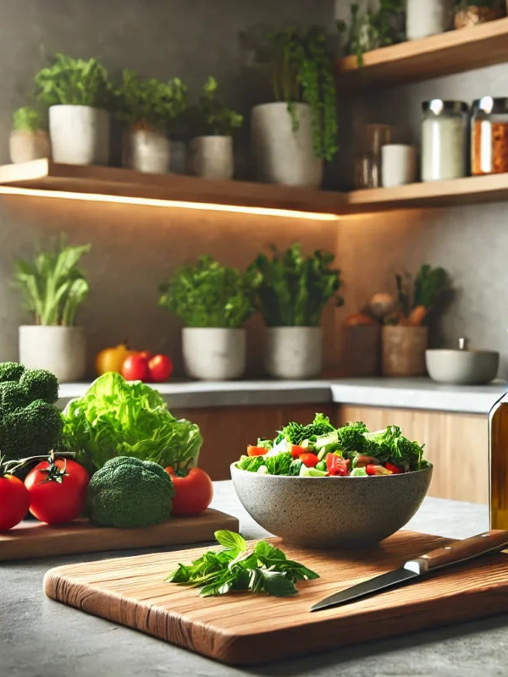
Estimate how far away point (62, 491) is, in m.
1.33
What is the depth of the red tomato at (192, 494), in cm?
141.7
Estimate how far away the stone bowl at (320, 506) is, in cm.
115.7
